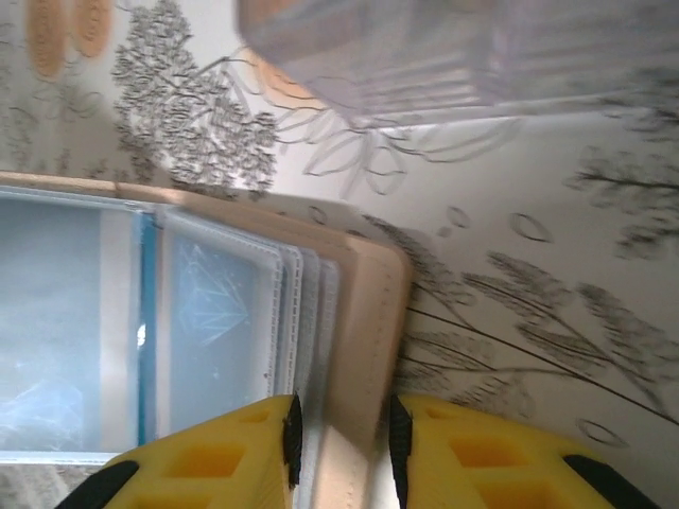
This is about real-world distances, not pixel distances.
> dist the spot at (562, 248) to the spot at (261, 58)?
83mm
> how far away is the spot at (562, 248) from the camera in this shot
The camera is 70mm from the spot at (562, 248).
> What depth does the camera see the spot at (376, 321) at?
The depth is 90mm.
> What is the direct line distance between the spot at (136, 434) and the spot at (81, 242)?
Roughly 67mm in a straight line.
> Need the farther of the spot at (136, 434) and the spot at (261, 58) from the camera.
The spot at (136, 434) is further away.
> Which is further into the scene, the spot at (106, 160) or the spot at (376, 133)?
Probably the spot at (106, 160).
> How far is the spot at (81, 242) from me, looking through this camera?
Around 126mm.
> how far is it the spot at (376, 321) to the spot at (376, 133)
Close to 40mm.
